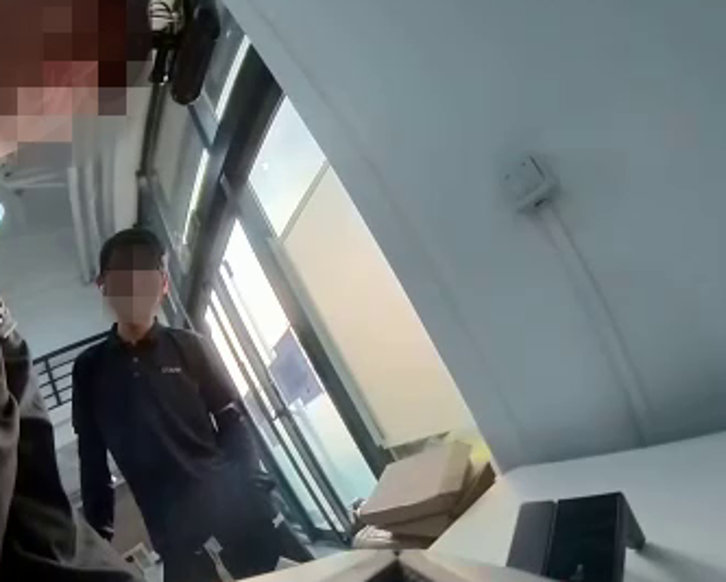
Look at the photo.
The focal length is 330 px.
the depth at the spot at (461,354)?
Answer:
715 millimetres
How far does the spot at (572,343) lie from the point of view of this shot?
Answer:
547 millimetres
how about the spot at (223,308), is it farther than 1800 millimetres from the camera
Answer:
yes
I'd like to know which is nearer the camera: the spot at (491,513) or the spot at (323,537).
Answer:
the spot at (491,513)
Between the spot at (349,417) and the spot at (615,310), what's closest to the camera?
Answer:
the spot at (615,310)
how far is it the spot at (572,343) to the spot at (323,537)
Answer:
2564 millimetres
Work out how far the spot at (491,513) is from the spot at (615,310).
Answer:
424 millimetres
